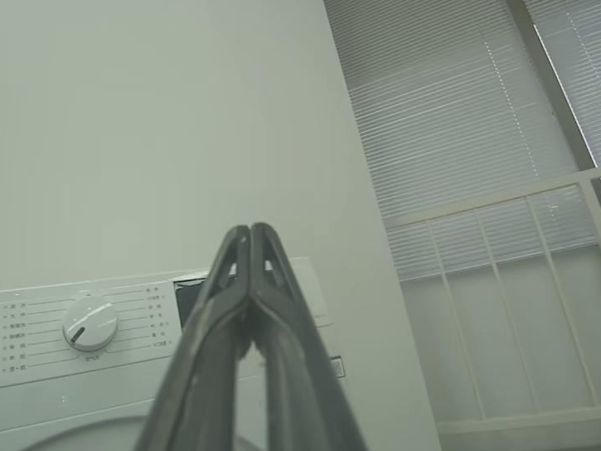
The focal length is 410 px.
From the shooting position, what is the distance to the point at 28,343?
39.4cm

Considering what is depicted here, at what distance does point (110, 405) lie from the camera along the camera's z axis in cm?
40.9

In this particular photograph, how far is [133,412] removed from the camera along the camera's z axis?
1.368ft

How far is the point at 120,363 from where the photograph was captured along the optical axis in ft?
1.404

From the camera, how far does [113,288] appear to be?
451 mm

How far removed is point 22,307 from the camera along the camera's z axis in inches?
15.88

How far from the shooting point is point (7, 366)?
379mm

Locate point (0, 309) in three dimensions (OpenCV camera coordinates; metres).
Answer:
(-0.313, 0.089, 0.393)

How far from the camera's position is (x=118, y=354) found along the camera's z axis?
430 mm

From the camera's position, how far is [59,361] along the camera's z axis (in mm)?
402
